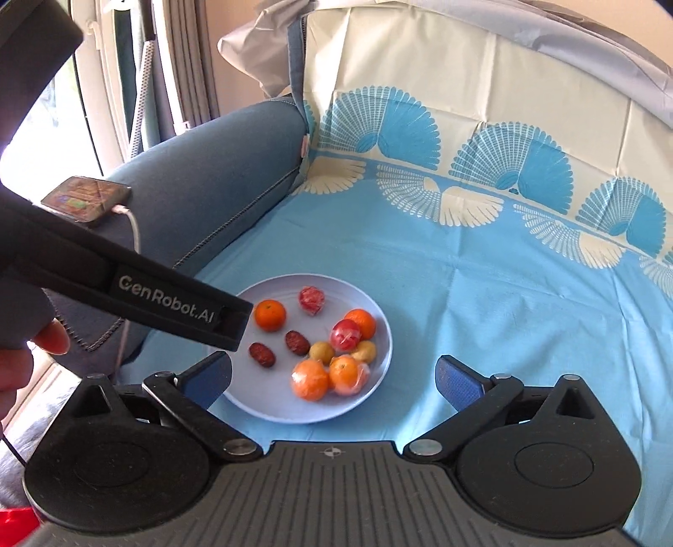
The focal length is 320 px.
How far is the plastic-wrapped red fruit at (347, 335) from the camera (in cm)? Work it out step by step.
True span ≈ 3.2 cm
Opposite edges: (330, 335), (361, 335)
Apparent span = 361 - 330 = 31 px
Depth = focal length * true span / apparent span = 320 * 3.2 / 31 = 33.0 cm
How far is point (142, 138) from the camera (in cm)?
69.1
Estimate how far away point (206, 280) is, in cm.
40.6
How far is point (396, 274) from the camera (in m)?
0.439
